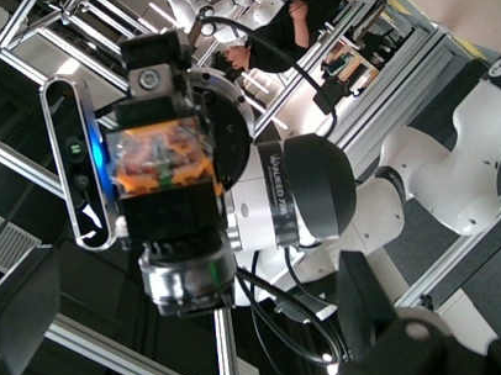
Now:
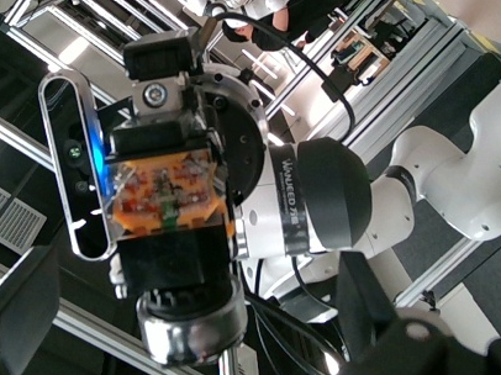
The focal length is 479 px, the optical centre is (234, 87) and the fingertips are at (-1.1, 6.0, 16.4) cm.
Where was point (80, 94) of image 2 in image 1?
[79, 96]
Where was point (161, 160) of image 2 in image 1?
[156, 128]
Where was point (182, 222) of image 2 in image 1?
[176, 181]
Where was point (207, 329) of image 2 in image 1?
[201, 273]
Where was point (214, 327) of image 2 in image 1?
[207, 271]
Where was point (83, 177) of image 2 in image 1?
[83, 173]
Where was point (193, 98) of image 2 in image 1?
[182, 82]
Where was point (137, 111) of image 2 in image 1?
[134, 94]
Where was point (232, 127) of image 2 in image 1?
[220, 117]
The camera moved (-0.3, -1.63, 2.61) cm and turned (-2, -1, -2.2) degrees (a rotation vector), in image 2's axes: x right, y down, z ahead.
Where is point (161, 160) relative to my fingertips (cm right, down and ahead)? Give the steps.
Match in image 1: (156, 128)
Lens distortion: small
Corrected for the turn = (156, 128) rotated by (2, 1, 2.2) degrees = (164, 108)
Parallax in y = 108 - 160 = -52 px
Pixels from centre = 108 - 87 = 21 px
Depth = (focal length × move down - pixels from centre × move ahead) / parallax = (479 × (-1.63) - 21 × 2.61) / (-52) = (-780.77 - 54.81) / (-52) = -835.58 / (-52) = 16.1 cm
Right of the camera = (x - centre x) × depth / focal length = (161 - 234) × 16.1 / 479 = -2.5 cm
Down from the camera = (y - centre y) × depth / focal length = (160 - 87) × 16.1 / 479 = 2.5 cm
From the fingertips = (right, down, depth) - fingertips = (-2.5, 2.5, 16.1) - (-1.1, 6.0, 16.4) = (-1.4, -3.5, -0.3) cm
Between the fingers? no
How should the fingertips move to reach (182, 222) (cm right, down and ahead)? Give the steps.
Match in image 1: (176, 181)
Lens distortion: small
Corrected for the turn = (176, 181) rotated by (2, 1, 2.2) degrees = (182, 161)
Parallax in y = 161 - 222 = -61 px
Pixels from centre = 161 - 87 = 74 px
Depth = (focal length × move down - pixels from centre × move ahead) / parallax = (479 × (-1.63) - 74 × 2.61) / (-61) = (-780.77 - 193.14) / (-61) = -973.91 / (-61) = 16.0 cm
Right of the camera = (x - centre x) × depth / focal length = (182 - 234) × 16.0 / 479 = -1.7 cm
Down from the camera = (y - centre y) × depth / focal length = (222 - 87) × 16.0 / 479 = 4.5 cm
From the fingertips = (right, down, depth) - fingertips = (-1.7, 4.5, 16.0) - (-1.1, 6.0, 16.4) = (-0.6, -1.5, -0.4) cm
Between the fingers? maybe
